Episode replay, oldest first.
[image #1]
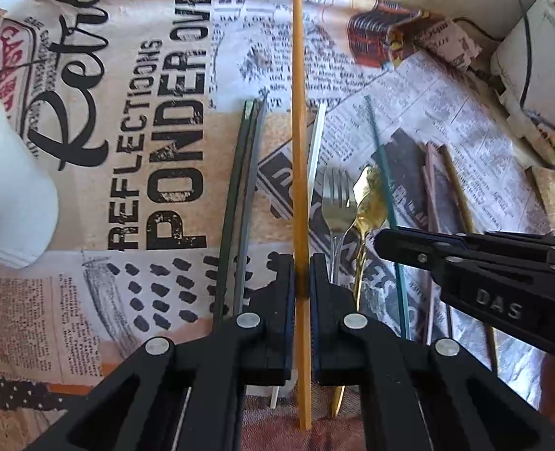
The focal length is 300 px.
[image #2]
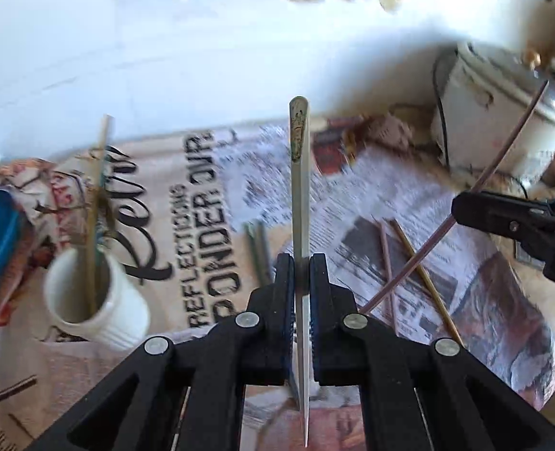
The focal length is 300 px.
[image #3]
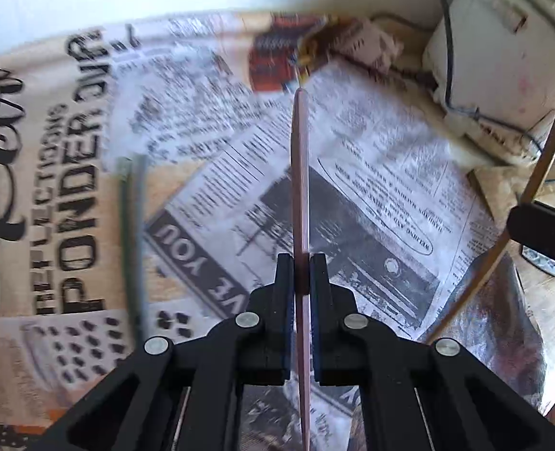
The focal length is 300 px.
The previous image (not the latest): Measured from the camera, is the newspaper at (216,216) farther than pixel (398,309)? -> Yes
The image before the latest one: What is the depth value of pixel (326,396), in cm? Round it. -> 26 cm
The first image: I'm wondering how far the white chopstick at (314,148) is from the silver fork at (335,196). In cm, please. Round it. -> 4 cm
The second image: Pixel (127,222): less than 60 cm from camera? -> Yes
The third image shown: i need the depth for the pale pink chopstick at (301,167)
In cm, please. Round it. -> 12 cm
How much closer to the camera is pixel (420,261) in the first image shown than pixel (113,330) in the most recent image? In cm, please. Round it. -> 4 cm
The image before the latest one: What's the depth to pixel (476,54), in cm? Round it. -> 32 cm
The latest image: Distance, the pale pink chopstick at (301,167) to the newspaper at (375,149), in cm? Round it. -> 18 cm
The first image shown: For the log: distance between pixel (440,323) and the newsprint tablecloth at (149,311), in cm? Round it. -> 20 cm
